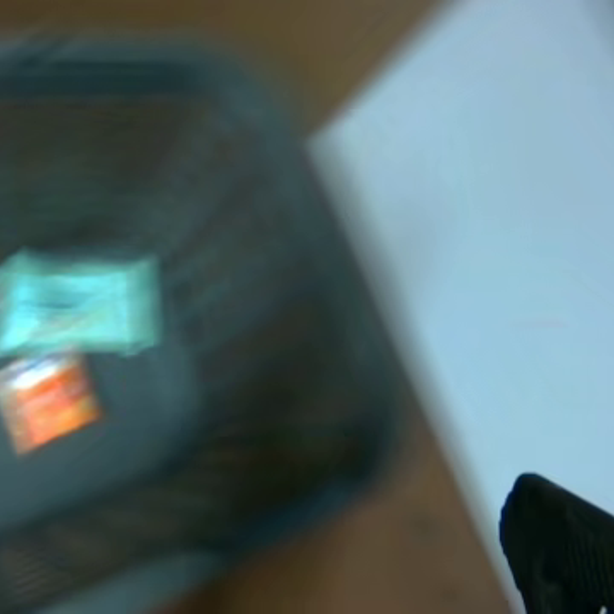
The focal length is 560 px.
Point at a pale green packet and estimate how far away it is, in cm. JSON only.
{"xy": [82, 306], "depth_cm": 52.0}
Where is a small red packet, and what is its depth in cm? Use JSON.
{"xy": [40, 386], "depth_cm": 48.3}
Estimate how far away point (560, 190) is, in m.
0.544
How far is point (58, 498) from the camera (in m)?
0.458
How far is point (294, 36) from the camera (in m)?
0.592
